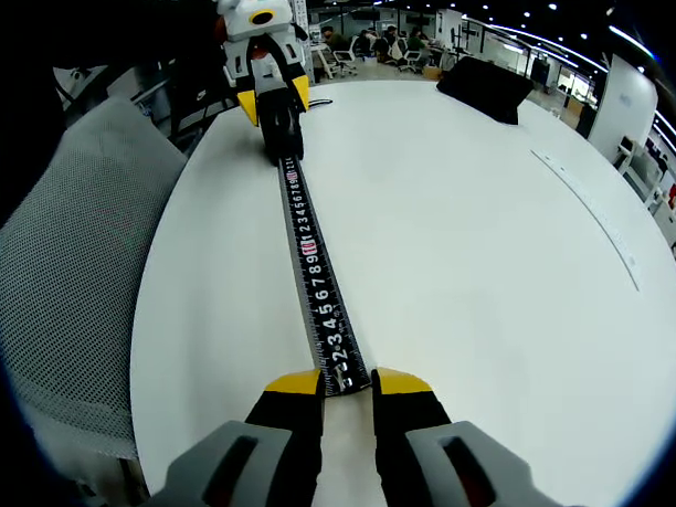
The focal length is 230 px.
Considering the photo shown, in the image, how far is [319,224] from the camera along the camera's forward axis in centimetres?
19.8

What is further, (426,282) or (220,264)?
(220,264)

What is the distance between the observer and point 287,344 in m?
0.140

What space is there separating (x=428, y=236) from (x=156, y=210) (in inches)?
13.30

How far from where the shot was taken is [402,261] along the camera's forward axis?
0.559 ft

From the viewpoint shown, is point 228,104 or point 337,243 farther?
point 228,104

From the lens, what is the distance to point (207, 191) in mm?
251

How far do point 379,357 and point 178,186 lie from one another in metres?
0.335

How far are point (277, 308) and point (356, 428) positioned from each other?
0.307ft

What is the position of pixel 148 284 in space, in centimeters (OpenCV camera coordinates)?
(-18.9, 2.9, 17.5)

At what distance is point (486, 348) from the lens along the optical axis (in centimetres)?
12.4

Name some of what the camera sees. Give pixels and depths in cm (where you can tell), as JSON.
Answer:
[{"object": "tape blade", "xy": [318, 288], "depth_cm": 14.9}, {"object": "mesh chair", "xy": [80, 243]}]

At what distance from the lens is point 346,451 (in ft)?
0.319

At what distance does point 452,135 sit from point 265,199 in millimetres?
286

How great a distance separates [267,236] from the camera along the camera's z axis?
0.639 ft

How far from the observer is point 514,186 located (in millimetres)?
220

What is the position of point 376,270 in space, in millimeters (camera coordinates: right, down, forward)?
(28, 12, 168)
